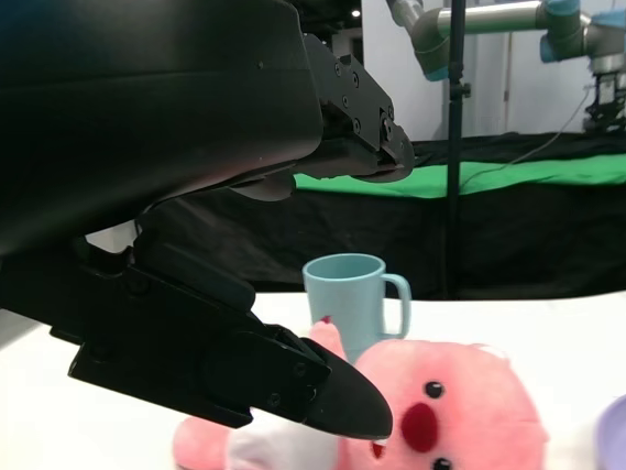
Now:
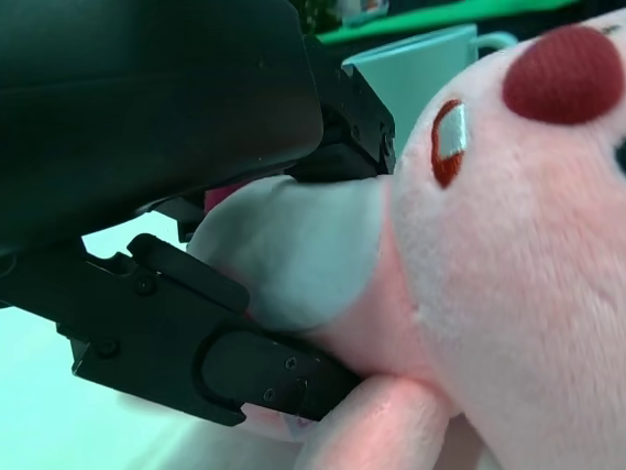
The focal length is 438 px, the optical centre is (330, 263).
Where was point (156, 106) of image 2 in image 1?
on the gripper
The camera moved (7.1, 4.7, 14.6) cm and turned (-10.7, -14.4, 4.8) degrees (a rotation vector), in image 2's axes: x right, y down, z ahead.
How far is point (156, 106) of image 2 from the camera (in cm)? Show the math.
Same point in image 1: it moves with the camera, so can't triangulate
Depth ≈ 6.4 cm
